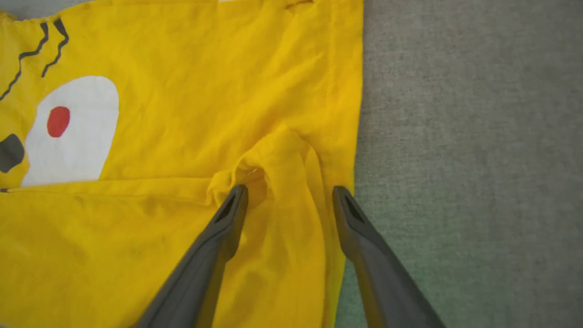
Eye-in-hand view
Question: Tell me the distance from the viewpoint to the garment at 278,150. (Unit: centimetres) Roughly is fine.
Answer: Maybe 10 cm.

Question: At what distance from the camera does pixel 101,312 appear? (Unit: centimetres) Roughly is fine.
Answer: I'd say 11 cm.

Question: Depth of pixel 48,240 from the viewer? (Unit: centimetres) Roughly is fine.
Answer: Pixel 48,240 sits about 13 cm away.

